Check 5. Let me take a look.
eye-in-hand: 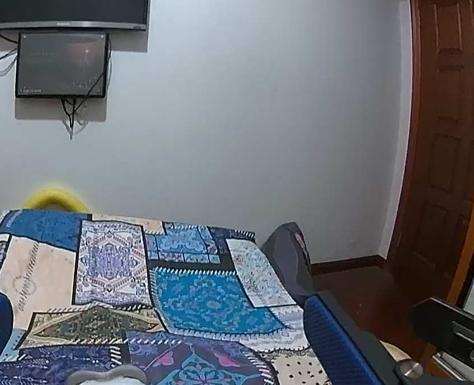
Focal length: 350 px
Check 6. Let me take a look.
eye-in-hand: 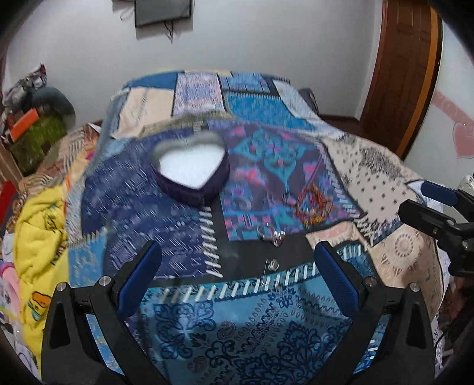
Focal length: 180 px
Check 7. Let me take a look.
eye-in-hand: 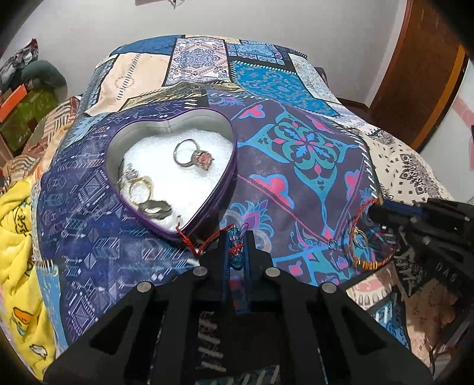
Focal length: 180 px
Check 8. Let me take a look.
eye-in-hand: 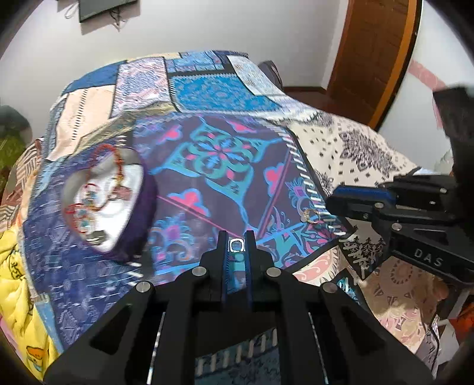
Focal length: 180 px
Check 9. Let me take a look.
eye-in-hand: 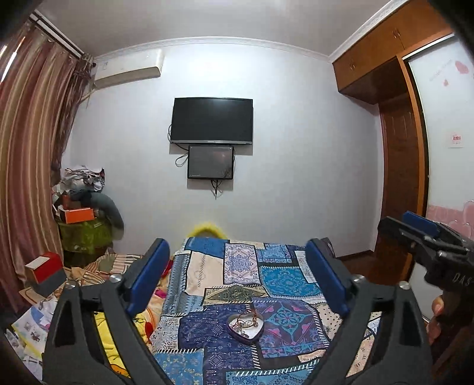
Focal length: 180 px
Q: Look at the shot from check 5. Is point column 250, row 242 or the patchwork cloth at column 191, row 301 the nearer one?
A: The patchwork cloth at column 191, row 301.
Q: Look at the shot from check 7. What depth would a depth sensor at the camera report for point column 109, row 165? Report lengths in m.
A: 0.1 m.
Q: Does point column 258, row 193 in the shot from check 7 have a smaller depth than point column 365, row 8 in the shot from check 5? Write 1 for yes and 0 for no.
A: 1
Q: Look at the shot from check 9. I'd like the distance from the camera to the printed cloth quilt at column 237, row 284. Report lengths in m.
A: 0.7 m.
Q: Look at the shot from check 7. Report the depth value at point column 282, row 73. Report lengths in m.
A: 0.5 m.
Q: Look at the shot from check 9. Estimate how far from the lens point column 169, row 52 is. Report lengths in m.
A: 1.5 m.
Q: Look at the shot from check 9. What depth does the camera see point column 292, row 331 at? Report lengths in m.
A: 0.4 m.
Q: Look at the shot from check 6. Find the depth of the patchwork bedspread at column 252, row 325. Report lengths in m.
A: 0.1 m.
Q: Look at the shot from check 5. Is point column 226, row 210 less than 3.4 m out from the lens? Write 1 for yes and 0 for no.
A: 1
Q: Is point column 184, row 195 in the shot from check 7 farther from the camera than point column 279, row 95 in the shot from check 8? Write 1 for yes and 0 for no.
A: 0
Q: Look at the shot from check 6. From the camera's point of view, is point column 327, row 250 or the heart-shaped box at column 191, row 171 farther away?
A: The heart-shaped box at column 191, row 171.
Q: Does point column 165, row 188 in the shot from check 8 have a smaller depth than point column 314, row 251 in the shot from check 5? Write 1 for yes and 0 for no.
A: 1
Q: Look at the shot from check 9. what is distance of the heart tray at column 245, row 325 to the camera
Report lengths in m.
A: 0.4 m.
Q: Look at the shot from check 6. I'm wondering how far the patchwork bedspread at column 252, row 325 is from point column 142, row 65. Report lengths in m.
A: 1.5 m.
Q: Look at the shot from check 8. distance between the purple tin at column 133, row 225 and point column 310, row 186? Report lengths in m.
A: 0.2 m.
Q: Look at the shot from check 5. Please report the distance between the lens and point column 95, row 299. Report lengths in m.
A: 0.6 m.
